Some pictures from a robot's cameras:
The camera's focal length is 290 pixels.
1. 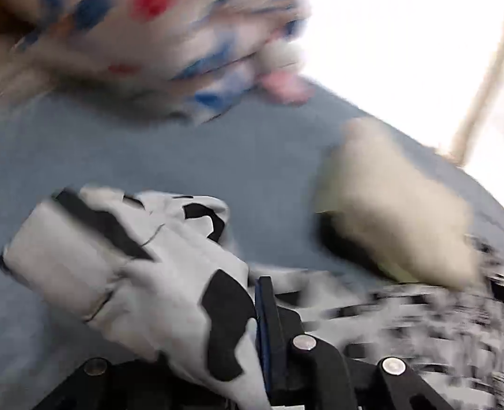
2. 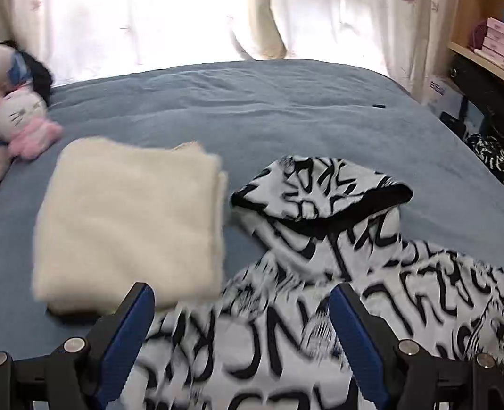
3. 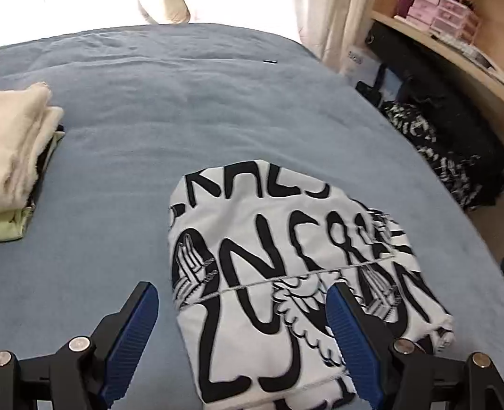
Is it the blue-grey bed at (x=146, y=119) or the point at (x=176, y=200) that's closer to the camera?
The point at (x=176, y=200) is closer.
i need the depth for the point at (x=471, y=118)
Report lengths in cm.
The depth is 72.5 centimeters.
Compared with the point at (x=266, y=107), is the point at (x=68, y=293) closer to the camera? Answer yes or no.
yes
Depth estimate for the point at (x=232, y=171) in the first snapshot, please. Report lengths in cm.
Its depth is about 45.4 centimeters.
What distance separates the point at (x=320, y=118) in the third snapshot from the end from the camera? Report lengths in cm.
Around 79.9 centimeters.
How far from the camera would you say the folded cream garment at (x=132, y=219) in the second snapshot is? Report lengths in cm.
The depth is 38.2 centimeters.
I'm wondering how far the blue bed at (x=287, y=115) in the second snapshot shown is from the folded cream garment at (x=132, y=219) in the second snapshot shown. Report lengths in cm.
Best guess: 52.2 centimeters.
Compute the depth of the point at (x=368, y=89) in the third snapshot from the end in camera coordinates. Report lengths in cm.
Depth: 113.5 centimeters.
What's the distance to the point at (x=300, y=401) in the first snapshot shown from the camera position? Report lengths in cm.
I'd estimate 6.4 centimeters.
